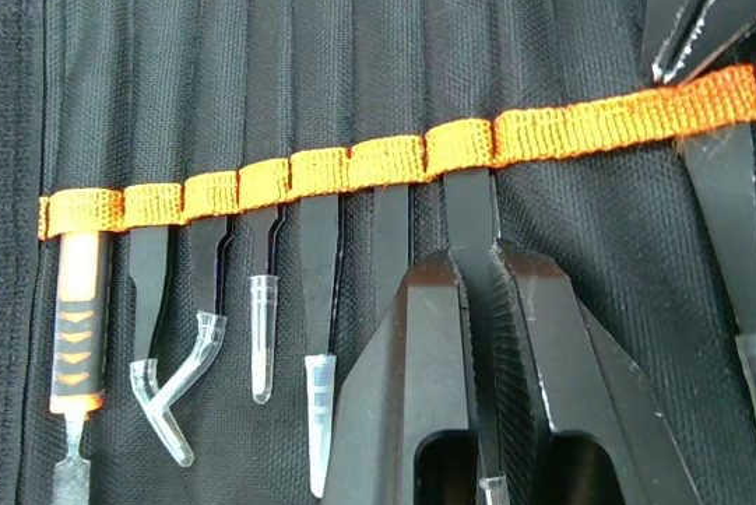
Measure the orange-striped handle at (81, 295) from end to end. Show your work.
Physical size ≈ 3.9 cm
Opposite edges: (75, 410), (85, 232)
Size in the image = √((85 - 75)² + (410 - 232)²) = 178 px
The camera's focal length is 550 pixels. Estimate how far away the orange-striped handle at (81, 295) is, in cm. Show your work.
Distance from the camera = focal length × physical size / size in the image = 550 × 3.9 / 178 = 12.1 cm
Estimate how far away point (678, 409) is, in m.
0.085
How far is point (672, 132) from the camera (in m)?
0.091
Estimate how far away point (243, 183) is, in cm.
12.2
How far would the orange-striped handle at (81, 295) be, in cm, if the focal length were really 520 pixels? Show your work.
Distance from the camera = focal length × physical size / size in the image = 520 × 3.9 / 178 = 11.4 cm
